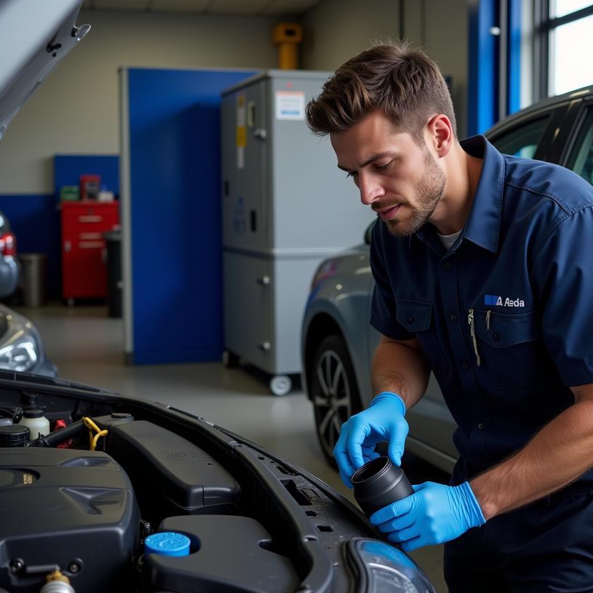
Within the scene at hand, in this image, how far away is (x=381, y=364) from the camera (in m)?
1.87

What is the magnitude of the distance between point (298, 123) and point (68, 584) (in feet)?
15.4

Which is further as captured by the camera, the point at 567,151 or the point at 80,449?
the point at 567,151

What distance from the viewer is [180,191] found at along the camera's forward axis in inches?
260

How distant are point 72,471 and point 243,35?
11115 millimetres

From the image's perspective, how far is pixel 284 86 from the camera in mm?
5511

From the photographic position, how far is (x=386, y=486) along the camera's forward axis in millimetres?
1342

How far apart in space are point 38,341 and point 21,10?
8.19 feet

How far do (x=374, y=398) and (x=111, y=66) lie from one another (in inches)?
428

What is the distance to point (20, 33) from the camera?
938mm

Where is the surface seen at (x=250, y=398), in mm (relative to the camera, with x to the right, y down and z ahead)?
(-303, 671, 5541)

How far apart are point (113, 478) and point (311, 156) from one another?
14.5 feet

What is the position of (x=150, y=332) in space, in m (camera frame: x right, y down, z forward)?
(-1.16, 0.29, 6.71)

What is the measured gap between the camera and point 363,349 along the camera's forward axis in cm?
350

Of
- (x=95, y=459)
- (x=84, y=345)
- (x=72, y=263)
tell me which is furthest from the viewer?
(x=72, y=263)

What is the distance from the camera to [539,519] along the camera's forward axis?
1.53m

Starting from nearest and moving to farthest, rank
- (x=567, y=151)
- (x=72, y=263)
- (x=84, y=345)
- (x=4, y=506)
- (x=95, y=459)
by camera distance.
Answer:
(x=4, y=506)
(x=95, y=459)
(x=567, y=151)
(x=84, y=345)
(x=72, y=263)

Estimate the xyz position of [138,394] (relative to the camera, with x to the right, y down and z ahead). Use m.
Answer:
(-1.05, 0.65, 5.61)

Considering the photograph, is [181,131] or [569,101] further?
[181,131]

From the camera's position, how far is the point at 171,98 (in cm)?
652

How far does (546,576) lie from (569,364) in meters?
0.40

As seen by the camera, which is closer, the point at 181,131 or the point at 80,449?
the point at 80,449

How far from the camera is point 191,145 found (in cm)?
662
